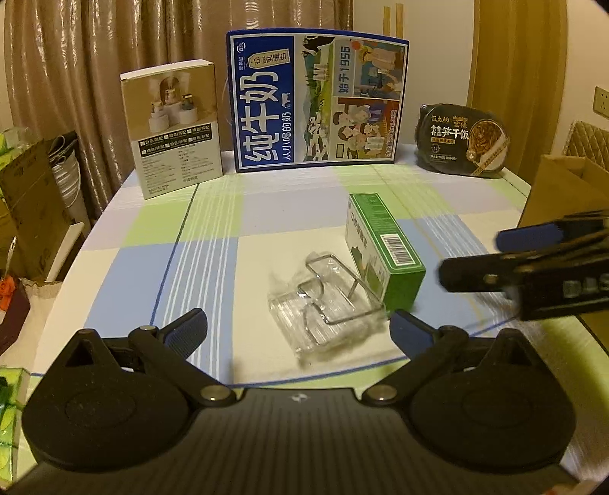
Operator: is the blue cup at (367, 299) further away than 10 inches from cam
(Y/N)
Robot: no blue cup in view
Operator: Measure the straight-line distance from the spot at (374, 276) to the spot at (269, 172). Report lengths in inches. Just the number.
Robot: 10.9
